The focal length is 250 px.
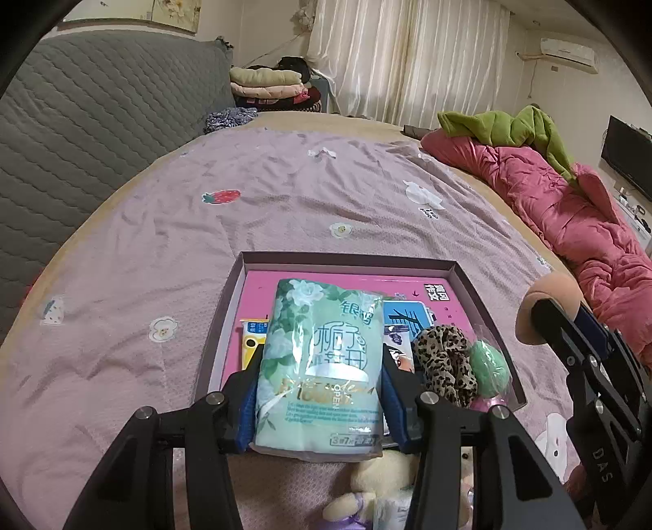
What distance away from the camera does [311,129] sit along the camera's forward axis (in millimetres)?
934

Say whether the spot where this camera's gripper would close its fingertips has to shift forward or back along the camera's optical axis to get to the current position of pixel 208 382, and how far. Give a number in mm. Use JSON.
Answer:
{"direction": "forward", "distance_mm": 57}

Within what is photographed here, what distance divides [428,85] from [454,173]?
2150mm

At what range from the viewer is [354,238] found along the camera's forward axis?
0.376m

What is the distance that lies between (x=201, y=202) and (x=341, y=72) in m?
2.464

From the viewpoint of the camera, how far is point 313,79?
5.958 feet

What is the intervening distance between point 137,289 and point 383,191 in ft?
1.595

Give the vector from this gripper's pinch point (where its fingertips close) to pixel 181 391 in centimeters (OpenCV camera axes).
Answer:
(-13.1, 6.4, 6.0)

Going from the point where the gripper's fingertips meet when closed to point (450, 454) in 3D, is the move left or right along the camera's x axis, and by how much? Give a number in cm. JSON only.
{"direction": "right", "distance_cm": 3.4}

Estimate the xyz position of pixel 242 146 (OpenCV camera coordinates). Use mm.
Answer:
(-239, -408, 628)

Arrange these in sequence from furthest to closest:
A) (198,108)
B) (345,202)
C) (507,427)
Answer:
1. (198,108)
2. (345,202)
3. (507,427)

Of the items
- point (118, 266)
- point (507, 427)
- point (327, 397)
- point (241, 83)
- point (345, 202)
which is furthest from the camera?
point (241, 83)

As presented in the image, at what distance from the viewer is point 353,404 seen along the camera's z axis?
3.27 inches

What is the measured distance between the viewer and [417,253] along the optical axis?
364mm

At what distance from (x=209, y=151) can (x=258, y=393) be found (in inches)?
28.28

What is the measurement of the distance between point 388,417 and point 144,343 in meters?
0.250

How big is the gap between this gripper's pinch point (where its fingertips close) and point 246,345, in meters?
0.114

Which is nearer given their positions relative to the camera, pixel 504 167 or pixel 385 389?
pixel 385 389

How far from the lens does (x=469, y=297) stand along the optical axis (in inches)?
11.33

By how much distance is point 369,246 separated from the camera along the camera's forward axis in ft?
1.201

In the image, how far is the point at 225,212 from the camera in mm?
396

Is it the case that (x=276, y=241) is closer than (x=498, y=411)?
No

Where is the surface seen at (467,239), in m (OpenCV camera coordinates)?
(0.265, -0.084, 0.402)

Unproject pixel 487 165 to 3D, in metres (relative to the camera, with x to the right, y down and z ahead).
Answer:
(0.621, -0.449, 0.714)

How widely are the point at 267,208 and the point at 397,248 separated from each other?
227mm

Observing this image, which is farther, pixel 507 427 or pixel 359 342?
pixel 359 342

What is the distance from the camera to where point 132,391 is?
0.579 ft
